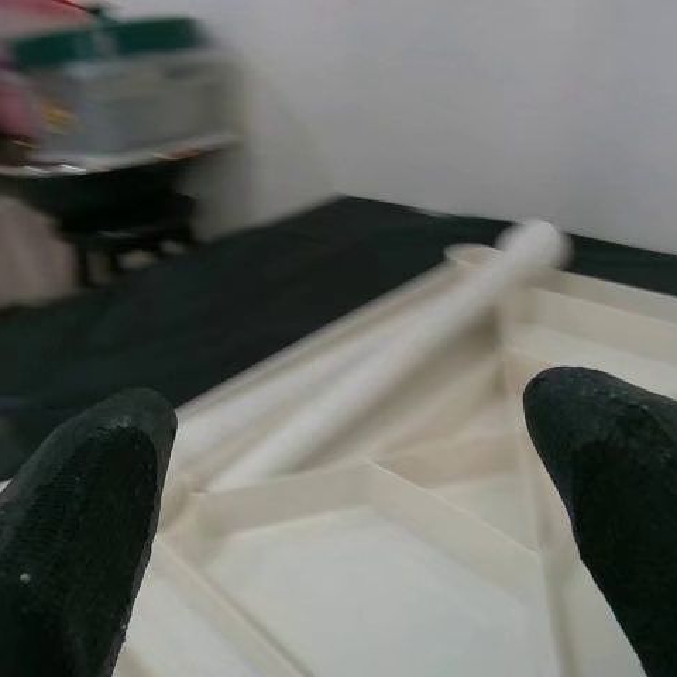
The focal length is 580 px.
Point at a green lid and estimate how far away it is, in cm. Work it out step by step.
Location: (106, 38)
Edge pixels: (11, 51), (197, 26)
Size in the image = sqrt((197 - 11)^2 + (51 - 26)^2) = 188 px
Actual size ≈ 28.3 cm
Depth = focal length * actual size / size in the image = 580 * 28.3 / 188 = 87.3 cm
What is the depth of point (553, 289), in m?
0.534
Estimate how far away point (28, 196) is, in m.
0.902
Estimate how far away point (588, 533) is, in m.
0.082
